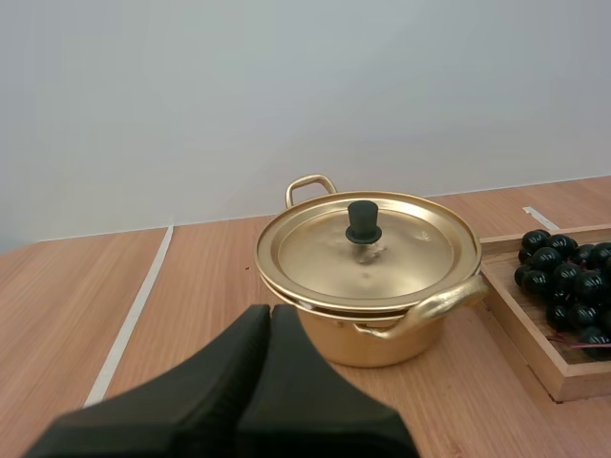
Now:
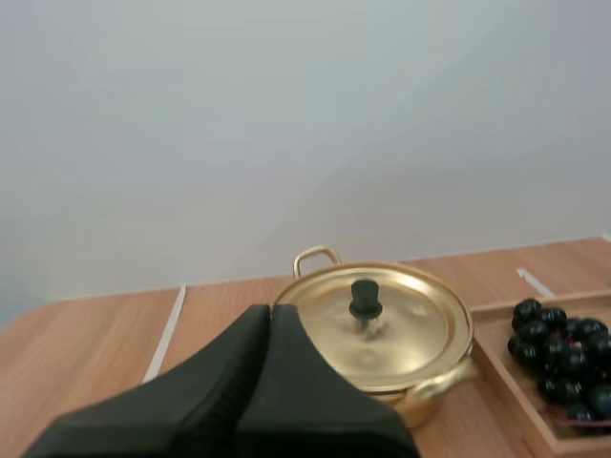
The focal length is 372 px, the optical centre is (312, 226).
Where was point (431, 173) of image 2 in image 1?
[440, 49]
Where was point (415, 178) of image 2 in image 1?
[422, 56]
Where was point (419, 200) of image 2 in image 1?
[425, 84]
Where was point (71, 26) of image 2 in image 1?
out of view
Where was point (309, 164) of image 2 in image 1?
[299, 34]
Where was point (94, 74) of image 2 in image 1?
out of view
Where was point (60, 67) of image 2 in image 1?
out of view
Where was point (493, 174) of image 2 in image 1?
[511, 52]
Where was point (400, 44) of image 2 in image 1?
out of view
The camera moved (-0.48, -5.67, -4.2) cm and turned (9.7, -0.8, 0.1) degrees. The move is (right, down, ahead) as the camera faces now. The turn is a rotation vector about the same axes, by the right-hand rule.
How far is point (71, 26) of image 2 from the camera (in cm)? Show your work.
Same point in image 1: out of view, so can't triangulate
Estimated depth ≈ 36.8 cm
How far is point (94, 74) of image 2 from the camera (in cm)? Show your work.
Same point in image 1: out of view, so can't triangulate
Estimated depth ≈ 38.9 cm
